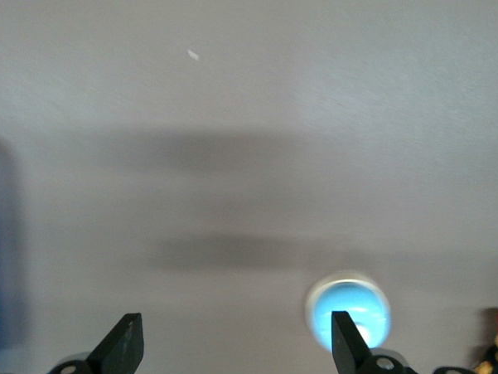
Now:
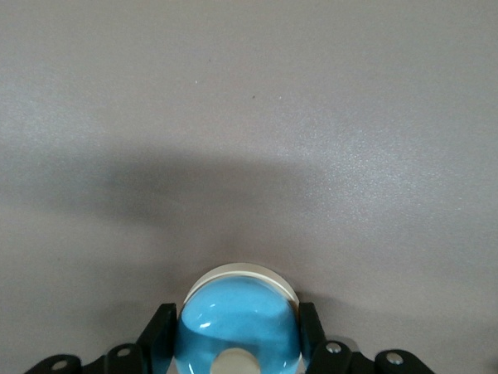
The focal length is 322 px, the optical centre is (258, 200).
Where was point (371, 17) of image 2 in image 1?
out of view
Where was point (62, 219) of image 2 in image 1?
[264, 126]
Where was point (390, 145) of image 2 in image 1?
[493, 35]
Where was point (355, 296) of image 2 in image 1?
[470, 148]
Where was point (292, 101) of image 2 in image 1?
[418, 16]
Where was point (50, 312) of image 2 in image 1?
[262, 188]
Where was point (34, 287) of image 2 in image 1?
[250, 174]
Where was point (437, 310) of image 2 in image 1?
out of view
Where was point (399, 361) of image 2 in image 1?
on the gripper
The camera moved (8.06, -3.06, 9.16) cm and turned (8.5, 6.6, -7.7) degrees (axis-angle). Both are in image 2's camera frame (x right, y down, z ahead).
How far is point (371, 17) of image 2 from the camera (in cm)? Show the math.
Match in image 1: out of view, so can't triangulate
Estimated depth: about 15.2 cm
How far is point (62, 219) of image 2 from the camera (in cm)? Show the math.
Match in image 1: (264, 126)
Lens distortion: small
With the camera's turn undone = (264, 126) rotated by (-8.5, -6.6, 7.7) degrees = (234, 174)
Shift in x = 234 - 62 = 172 px
Pixels from centre = 234 - 258 = -24 px
Depth = (focal length * move right - pixels from centre * move ahead) / shift = (322 * 8.06 - (-24) * 9.16) / 172 = (2595.32 - (-219.84)) / 172 = 2815.16 / 172 = 16.4 cm
